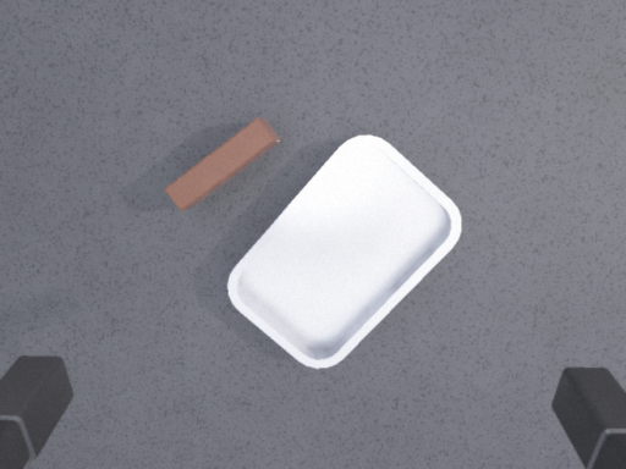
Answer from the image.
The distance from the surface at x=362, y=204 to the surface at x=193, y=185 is 8 cm.
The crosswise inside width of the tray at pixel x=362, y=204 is 6 cm.
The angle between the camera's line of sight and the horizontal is 78°.
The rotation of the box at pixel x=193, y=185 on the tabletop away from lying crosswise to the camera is 36°.
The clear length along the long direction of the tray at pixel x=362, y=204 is 10 cm.
